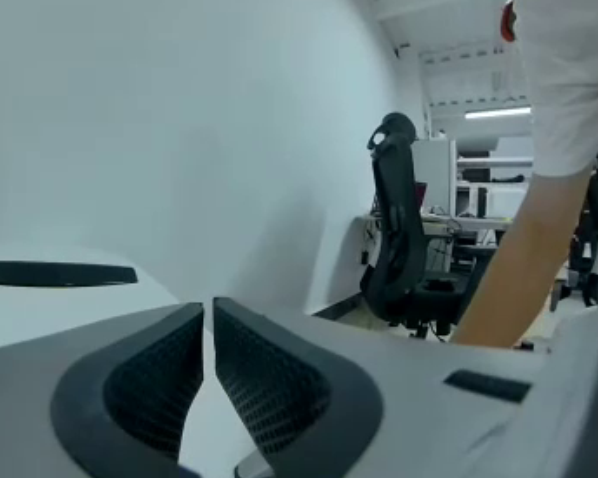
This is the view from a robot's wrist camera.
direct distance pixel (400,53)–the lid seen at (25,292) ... 3.97 meters
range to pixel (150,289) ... 0.44 meters
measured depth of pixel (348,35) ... 1.62 meters
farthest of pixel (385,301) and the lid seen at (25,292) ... pixel (385,301)
